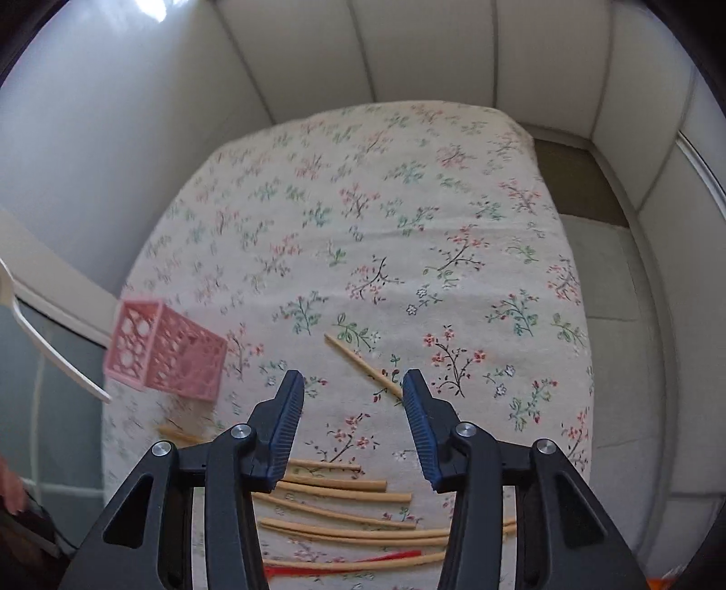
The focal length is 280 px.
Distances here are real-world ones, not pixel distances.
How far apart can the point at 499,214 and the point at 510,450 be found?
276mm

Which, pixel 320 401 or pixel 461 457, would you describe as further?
pixel 320 401

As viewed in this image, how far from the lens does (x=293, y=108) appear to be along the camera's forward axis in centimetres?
81.5

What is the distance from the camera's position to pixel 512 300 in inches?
8.92

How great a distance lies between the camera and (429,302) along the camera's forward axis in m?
0.245

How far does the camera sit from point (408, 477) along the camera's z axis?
7.49 inches

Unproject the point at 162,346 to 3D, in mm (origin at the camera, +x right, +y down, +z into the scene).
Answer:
(-155, 32, 185)

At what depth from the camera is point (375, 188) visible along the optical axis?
0.324m

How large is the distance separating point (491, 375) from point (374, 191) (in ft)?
0.807

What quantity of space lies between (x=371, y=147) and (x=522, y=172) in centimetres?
21.5

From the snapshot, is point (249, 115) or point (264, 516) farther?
point (249, 115)

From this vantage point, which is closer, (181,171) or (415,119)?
(415,119)

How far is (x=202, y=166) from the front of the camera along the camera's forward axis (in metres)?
0.460

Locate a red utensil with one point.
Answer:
(389, 557)

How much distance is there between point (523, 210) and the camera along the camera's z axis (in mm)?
262

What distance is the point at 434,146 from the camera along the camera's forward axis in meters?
0.333

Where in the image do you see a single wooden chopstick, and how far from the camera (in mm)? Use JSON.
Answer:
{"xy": [363, 363], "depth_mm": 237}

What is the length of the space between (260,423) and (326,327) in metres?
0.179

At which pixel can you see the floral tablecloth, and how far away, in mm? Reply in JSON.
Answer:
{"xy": [363, 204], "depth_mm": 317}

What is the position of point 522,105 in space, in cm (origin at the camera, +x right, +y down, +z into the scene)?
(56.0, -66.7, 61.5)

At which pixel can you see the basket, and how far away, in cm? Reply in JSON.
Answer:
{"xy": [164, 351], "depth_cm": 18.7}
